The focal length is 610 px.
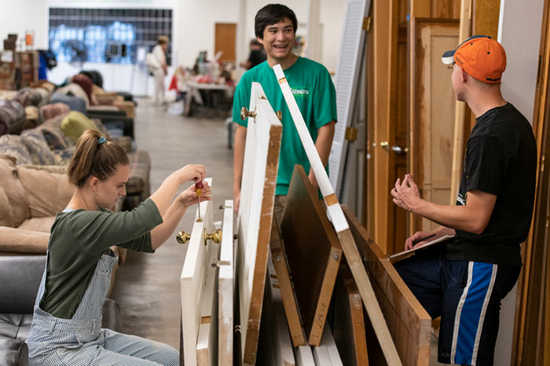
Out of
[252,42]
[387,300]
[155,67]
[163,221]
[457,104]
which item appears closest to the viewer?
[387,300]

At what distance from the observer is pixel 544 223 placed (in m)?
2.60

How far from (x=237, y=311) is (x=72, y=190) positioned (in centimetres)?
301

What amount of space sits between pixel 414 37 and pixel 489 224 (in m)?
1.66

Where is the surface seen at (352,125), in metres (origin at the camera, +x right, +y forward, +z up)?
(0.61, 4.82, 0.46)

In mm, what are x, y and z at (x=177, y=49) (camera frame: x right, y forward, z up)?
(-3546, 22328, 4896)

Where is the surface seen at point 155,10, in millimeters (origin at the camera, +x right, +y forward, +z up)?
(-4410, 22484, 6347)

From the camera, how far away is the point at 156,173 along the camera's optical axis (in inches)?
352

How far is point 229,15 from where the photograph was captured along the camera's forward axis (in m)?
22.2

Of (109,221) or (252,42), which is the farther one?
(252,42)

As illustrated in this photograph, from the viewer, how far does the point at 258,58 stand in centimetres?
1346

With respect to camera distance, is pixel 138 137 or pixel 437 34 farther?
pixel 138 137

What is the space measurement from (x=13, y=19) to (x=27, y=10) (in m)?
0.59

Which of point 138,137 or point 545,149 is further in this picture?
point 138,137

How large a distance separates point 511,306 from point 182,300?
5.77 ft

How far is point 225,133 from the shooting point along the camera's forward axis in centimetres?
1383

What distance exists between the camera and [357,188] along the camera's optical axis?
4910 millimetres

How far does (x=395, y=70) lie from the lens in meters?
4.16

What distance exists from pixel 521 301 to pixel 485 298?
67cm

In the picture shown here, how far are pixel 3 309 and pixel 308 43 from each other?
515 centimetres

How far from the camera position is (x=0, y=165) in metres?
4.25

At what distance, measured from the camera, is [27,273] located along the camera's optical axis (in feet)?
10.2

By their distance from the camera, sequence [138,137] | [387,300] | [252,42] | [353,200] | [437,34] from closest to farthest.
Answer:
[387,300], [437,34], [353,200], [138,137], [252,42]
